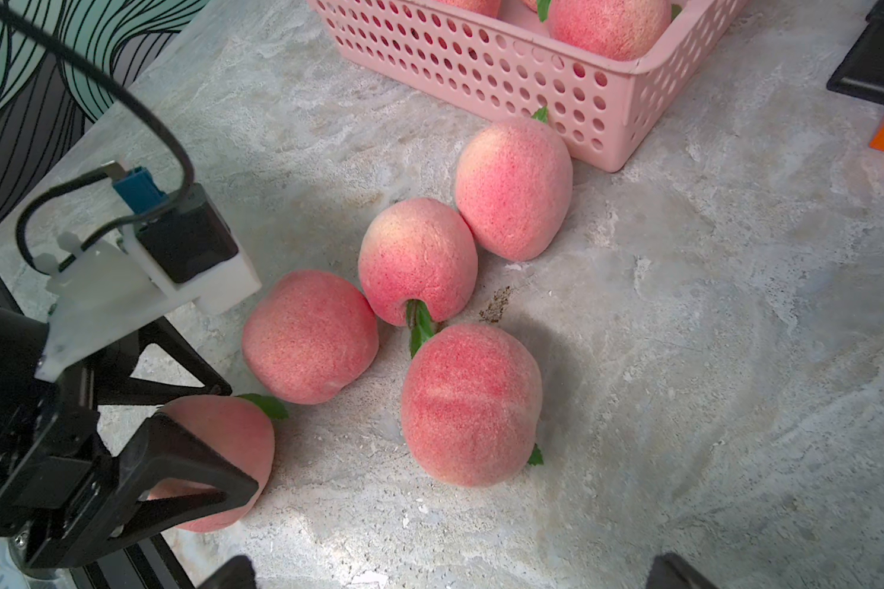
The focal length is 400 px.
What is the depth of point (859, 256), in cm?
22.0
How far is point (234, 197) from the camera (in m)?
0.382
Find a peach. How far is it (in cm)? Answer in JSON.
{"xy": [472, 385], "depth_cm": 18.2}
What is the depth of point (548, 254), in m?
0.269
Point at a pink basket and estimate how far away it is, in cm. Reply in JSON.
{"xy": [488, 64], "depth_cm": 27.7}
